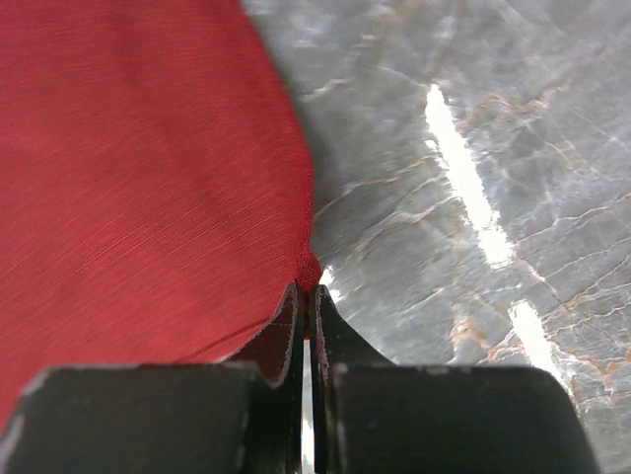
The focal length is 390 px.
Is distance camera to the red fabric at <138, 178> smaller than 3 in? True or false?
False.
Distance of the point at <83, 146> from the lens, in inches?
Looks like 6.4 in.
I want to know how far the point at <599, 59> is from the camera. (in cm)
Maybe 11.9 cm.
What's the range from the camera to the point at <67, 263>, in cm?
The point at <67, 263> sits about 19.0 cm away.
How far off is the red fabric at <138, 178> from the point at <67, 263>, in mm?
Straight line: 66 mm.
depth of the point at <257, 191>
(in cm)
Estimated at 15.6 cm.
